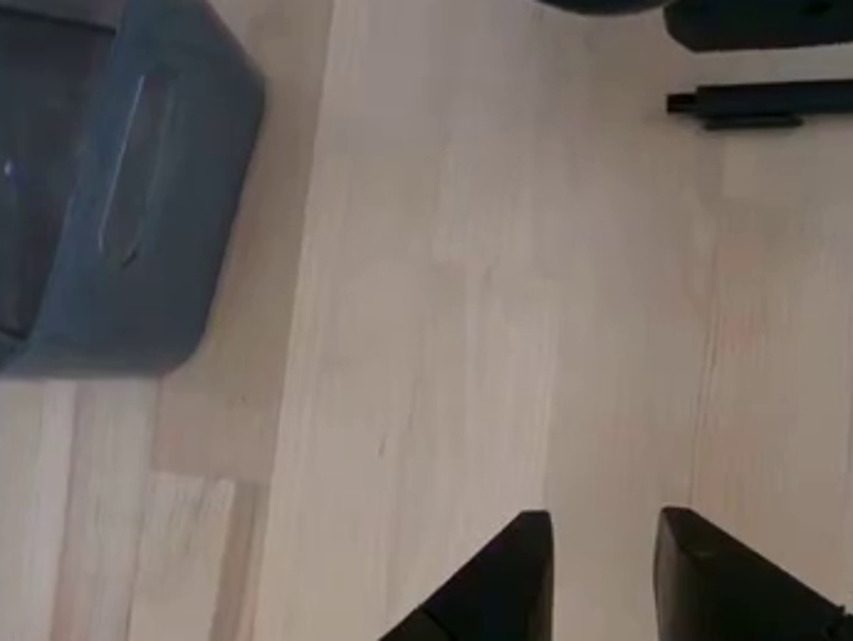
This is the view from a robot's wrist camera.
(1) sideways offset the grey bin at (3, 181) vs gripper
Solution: 0.207 m left
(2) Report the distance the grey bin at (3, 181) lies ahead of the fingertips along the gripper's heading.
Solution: 0.210 m
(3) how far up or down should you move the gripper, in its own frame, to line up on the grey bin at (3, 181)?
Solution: 0.035 m up
